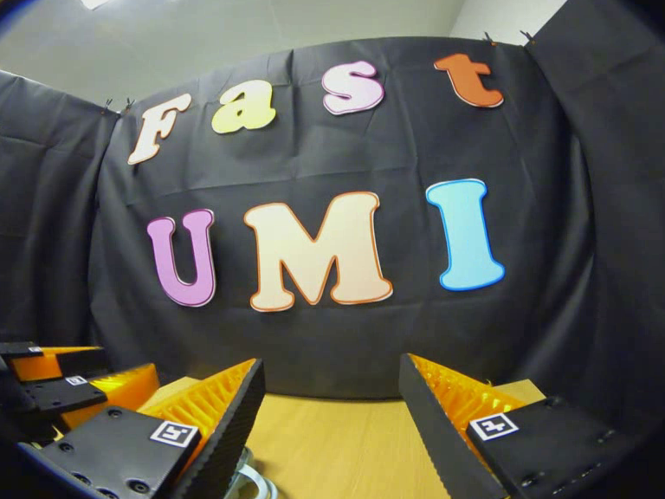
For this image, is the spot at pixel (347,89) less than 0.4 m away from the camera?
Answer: Nope
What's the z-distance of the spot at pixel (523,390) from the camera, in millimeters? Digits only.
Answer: 534
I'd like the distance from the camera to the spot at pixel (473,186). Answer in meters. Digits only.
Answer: 0.666
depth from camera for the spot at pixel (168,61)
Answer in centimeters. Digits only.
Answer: 118.5
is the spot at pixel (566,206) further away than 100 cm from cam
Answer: Nope
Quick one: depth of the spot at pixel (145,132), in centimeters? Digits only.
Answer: 85.0
